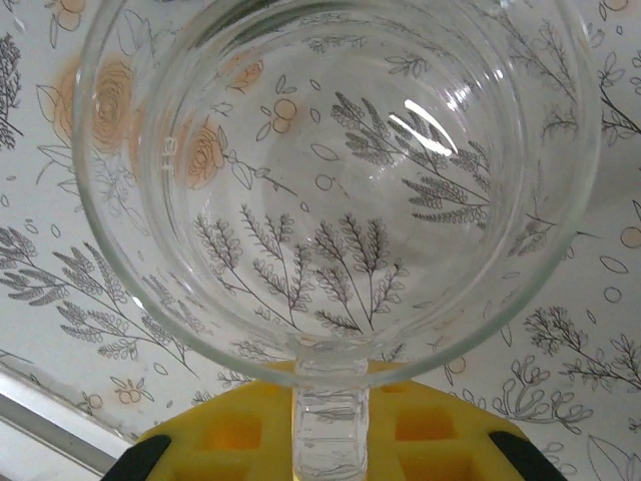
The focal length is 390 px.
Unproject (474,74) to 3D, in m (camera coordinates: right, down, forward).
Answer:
(0.058, -0.063, 0.148)

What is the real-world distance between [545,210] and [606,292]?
0.126 ft

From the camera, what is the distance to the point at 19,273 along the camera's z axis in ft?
0.519

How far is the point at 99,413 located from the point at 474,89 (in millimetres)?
196

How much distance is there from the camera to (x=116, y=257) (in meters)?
0.154

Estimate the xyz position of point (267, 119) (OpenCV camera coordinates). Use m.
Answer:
(-0.022, -0.047, 0.152)

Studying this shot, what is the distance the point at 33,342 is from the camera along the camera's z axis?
158 mm

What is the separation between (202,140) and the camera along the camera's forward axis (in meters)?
0.154

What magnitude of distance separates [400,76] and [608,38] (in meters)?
0.079

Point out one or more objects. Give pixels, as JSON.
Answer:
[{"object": "clear glass dripper", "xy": [341, 180]}]

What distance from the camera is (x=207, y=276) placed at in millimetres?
155

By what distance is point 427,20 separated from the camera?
14.9 cm

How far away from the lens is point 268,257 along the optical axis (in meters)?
0.153

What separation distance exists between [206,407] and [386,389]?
36 mm

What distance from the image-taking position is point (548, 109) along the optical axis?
147mm
